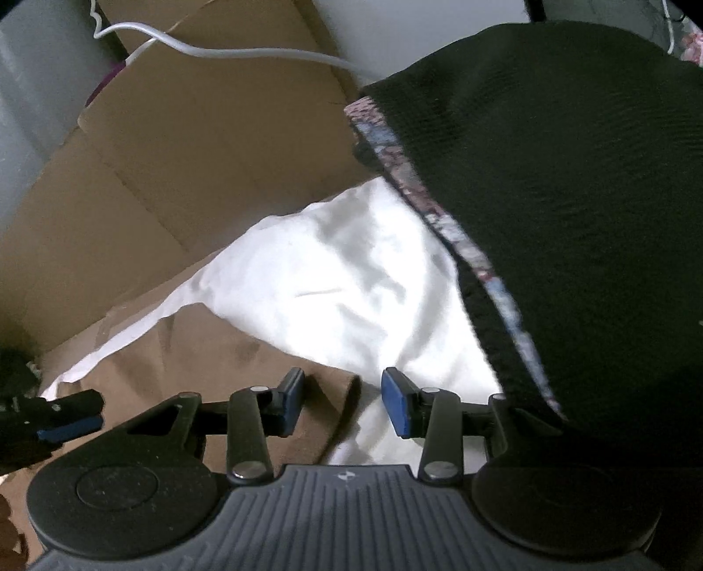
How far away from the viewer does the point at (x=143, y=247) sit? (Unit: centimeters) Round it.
About 32 cm
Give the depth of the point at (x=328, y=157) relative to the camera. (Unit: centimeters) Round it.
About 26 cm
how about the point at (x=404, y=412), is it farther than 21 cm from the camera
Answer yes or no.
No
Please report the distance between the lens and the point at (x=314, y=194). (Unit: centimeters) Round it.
About 29 cm
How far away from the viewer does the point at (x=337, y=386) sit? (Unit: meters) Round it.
About 0.15 m
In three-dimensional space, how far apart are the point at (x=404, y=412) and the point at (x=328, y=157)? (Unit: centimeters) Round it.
About 23 cm
